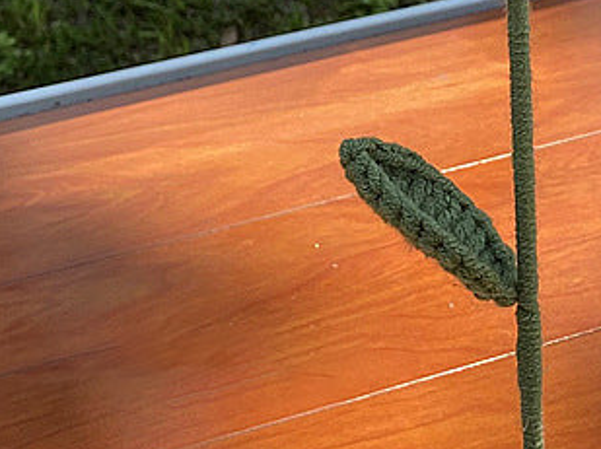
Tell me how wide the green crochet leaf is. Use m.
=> Roughly 0.017 m.
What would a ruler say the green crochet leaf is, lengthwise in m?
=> Roughly 0.054 m.
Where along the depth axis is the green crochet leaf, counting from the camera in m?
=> Roughly 0.568 m.
